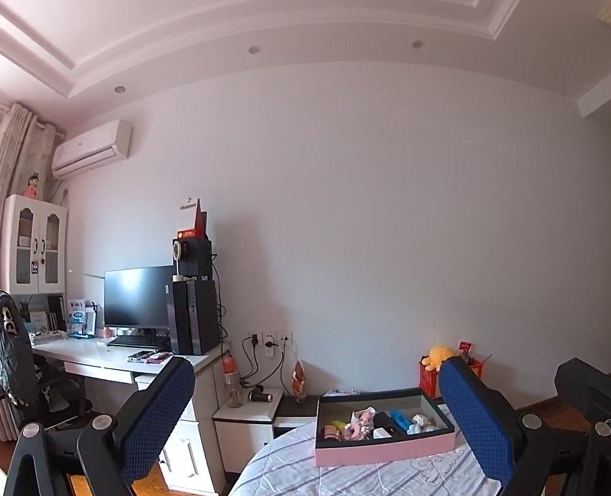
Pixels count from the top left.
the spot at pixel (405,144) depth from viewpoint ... 171.7 centimetres.
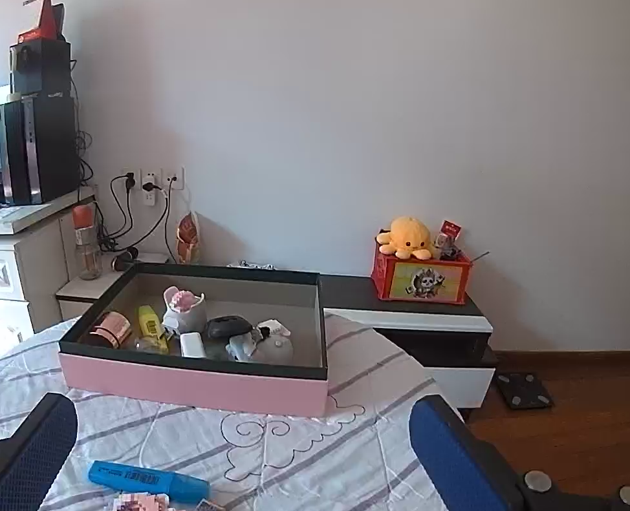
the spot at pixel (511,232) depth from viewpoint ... 153.7 centimetres.
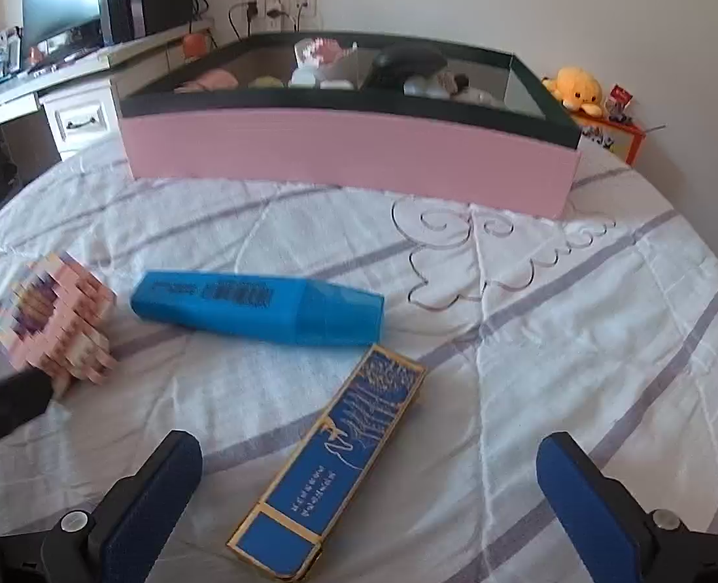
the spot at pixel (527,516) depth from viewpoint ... 9.8 centimetres.
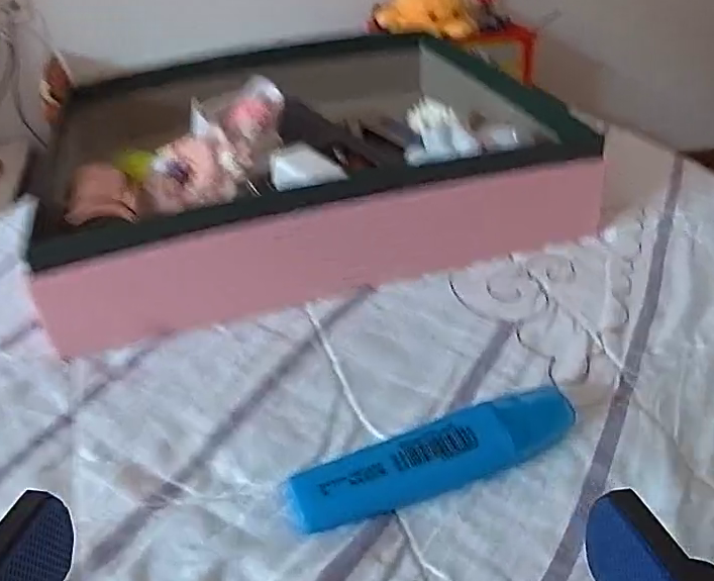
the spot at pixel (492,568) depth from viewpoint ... 17.6 centimetres.
